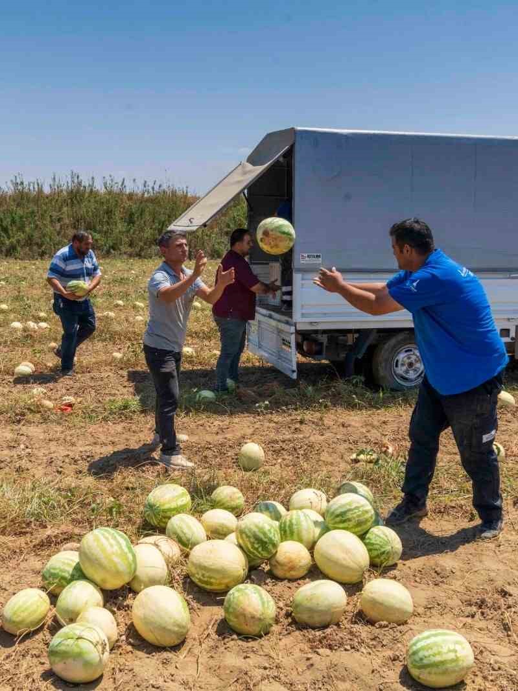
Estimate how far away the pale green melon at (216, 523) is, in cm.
468.4
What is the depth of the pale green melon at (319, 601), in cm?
385.7
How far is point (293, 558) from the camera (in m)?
4.305
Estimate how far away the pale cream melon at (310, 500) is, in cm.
501.2
